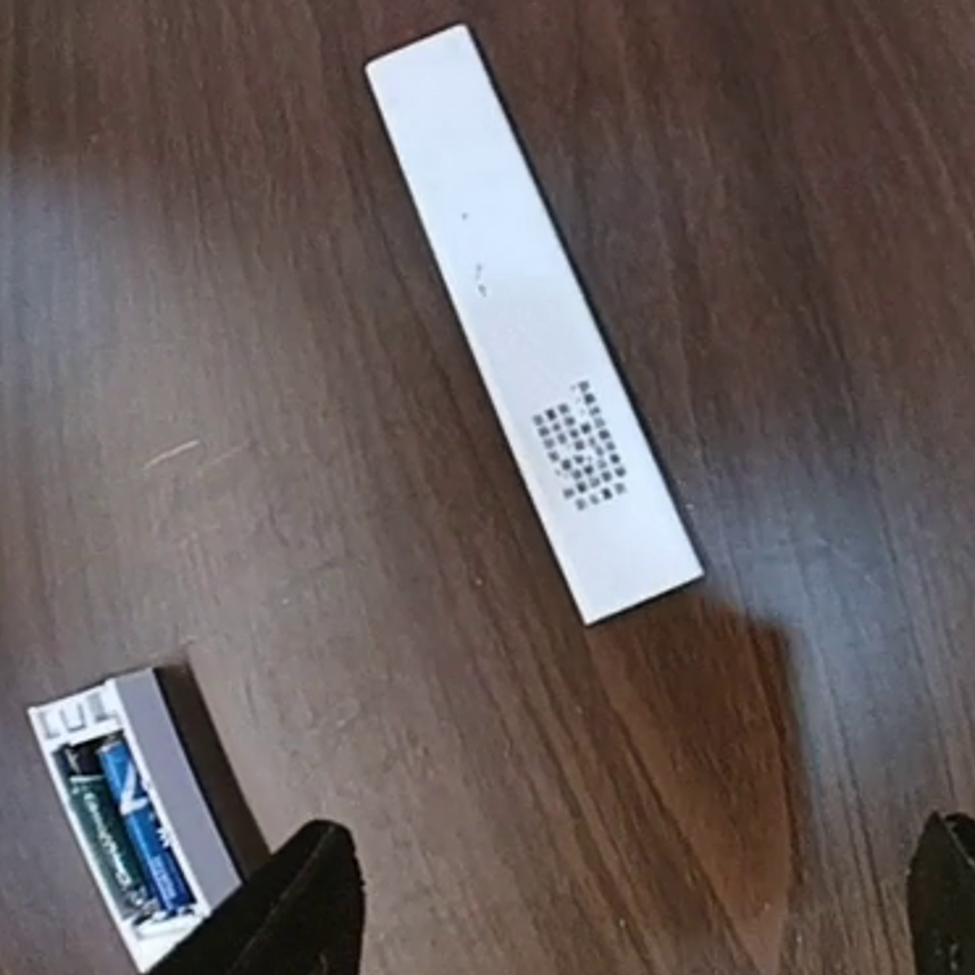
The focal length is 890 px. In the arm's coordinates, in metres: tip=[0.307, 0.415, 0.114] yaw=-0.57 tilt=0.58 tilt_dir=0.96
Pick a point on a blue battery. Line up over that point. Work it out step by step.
Blue battery: pixel (140, 816)
Going straight down, the gripper lands at: (624, 710)
Offset right in the picture ≈ -0.113 m
Offset up in the picture ≈ -0.027 m
Picture right, in the arm's axes = (cos(yaw), sin(yaw)) = (cos(-0.57), sin(-0.57)) = (0.842, -0.540)
Picture up, in the arm's axes = (-sin(yaw), cos(yaw)) = (0.540, 0.842)
Move = offset right × picture right + offset up × picture up = -0.113 × (0.842, -0.540) + (-0.027) × (0.540, 0.842) = (-0.110, 0.038) m
Target = tip + move = (0.307, 0.415) + (-0.110, 0.038) = (0.197, 0.453) m
Distance to move = √((-0.110)² + 0.038²) = 0.116 m
Lined up already (within 0.02 m)? 0.116 ≥ 0.02, so no
